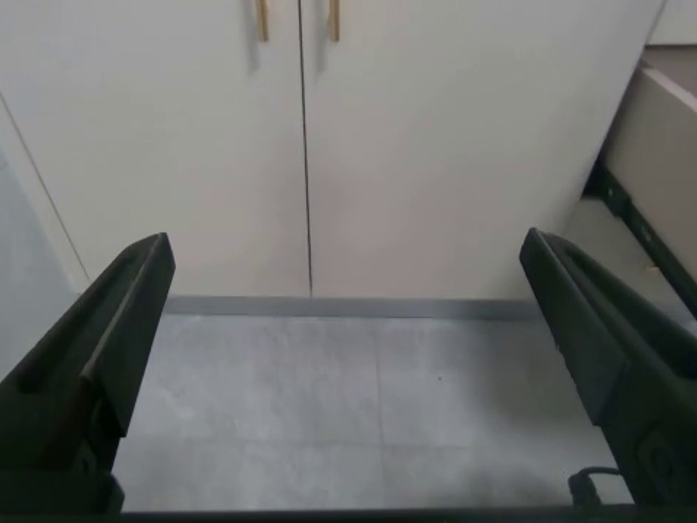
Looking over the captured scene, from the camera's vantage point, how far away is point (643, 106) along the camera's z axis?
2.074 feet

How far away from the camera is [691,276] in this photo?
22.25 inches

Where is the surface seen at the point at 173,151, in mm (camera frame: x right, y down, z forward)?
(-254, -159, 672)

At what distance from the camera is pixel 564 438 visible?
84.5 centimetres

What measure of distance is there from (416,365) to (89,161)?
673 millimetres

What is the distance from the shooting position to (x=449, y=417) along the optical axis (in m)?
0.862

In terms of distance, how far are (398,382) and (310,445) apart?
0.675ft

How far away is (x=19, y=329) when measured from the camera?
693 mm

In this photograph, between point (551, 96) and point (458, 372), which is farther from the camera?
point (458, 372)

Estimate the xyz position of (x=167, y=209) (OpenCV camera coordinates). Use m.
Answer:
(-0.291, -0.083, 0.744)

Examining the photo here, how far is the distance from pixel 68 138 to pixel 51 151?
3.9cm

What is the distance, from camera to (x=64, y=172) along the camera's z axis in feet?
2.243

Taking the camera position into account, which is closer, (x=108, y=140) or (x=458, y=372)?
(x=108, y=140)

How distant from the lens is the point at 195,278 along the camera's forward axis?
85.3 centimetres

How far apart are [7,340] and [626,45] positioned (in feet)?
3.058

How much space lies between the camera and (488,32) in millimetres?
582

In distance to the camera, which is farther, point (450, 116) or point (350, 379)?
point (350, 379)

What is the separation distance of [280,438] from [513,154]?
59.5 cm

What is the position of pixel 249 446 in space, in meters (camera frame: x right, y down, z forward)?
(-0.173, 0.320, 0.806)

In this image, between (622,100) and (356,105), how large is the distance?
14.42 inches

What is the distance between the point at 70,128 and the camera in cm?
63.7
